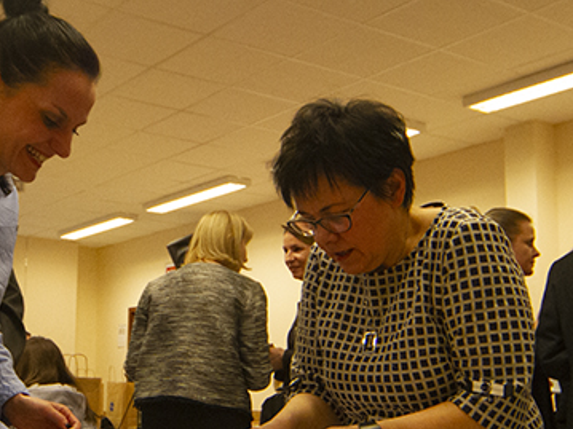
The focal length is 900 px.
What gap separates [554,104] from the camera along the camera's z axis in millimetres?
6815

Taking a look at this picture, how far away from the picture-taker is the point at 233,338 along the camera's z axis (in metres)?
3.23

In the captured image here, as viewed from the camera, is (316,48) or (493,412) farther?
(316,48)

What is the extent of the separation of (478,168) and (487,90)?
5.00ft

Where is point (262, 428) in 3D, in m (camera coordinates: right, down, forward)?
(-0.04, 0.33, 1.36)

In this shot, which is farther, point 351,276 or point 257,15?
point 257,15

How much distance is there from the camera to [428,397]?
4.72 feet

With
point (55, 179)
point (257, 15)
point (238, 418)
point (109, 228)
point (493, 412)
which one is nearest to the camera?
point (493, 412)

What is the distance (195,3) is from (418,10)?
1.20 metres

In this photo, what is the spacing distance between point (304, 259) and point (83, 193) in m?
5.53

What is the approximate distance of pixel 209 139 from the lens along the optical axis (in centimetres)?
724

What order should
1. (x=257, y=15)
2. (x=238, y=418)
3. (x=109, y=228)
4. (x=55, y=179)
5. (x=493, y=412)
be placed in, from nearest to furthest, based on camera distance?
(x=493, y=412), (x=238, y=418), (x=257, y=15), (x=55, y=179), (x=109, y=228)

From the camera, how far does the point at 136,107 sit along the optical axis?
21.1 feet

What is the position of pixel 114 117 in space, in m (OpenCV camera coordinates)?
(-1.29, -0.73, 6.64)

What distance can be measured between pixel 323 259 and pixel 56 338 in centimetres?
1053

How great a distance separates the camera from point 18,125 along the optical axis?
4.34 feet

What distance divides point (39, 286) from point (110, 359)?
55.0 inches

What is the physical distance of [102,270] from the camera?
12.3 metres

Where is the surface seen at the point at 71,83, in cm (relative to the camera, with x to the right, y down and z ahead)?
(-33, -20, 135)

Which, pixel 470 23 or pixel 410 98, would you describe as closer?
pixel 470 23

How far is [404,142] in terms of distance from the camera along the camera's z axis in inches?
58.5

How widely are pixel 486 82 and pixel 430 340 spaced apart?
5.04m

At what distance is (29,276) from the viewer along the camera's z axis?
11.6m
